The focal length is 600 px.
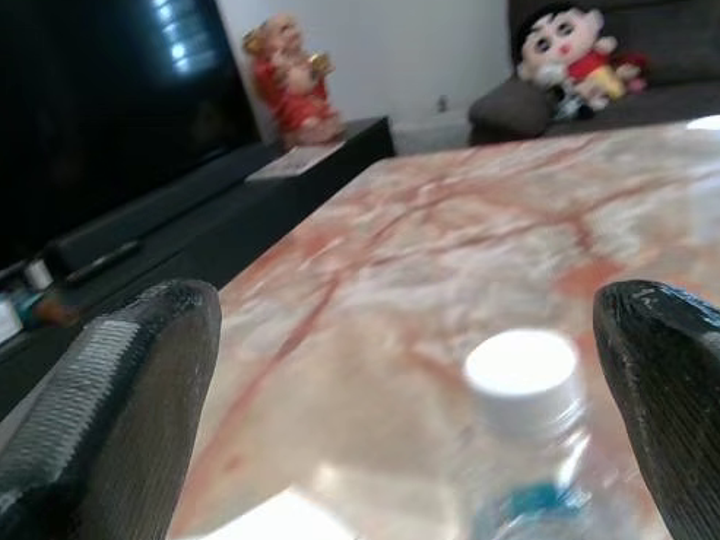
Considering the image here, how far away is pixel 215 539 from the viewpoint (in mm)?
288

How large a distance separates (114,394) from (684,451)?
2.74 inches

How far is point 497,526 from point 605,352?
0.296 ft

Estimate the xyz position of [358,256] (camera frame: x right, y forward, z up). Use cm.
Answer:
(-0.2, 60.3, 1.5)

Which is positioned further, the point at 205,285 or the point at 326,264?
the point at 326,264

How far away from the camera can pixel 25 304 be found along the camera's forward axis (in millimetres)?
1073

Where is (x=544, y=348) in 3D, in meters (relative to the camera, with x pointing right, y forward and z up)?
(0.051, 0.164, -0.021)

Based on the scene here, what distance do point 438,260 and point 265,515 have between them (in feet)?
1.00

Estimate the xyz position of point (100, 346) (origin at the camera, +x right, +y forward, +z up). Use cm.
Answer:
(-3.1, 7.1, -0.9)

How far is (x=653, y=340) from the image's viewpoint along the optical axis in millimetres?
81

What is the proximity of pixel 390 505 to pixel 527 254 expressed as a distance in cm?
27.8

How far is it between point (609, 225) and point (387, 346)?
0.23 m

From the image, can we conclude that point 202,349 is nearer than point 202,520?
Yes

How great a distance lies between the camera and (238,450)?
0.37 m

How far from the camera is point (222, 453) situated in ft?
1.23

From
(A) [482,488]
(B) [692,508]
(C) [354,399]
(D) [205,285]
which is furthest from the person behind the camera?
(C) [354,399]

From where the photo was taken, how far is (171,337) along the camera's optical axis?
78 mm

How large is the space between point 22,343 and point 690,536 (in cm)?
115.0

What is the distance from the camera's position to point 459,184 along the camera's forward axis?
0.72 meters

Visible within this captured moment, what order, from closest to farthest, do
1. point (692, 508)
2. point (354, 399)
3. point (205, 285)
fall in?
1. point (692, 508)
2. point (205, 285)
3. point (354, 399)

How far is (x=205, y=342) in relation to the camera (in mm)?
96

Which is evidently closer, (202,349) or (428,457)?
(202,349)

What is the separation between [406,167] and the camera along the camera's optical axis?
86.2 centimetres
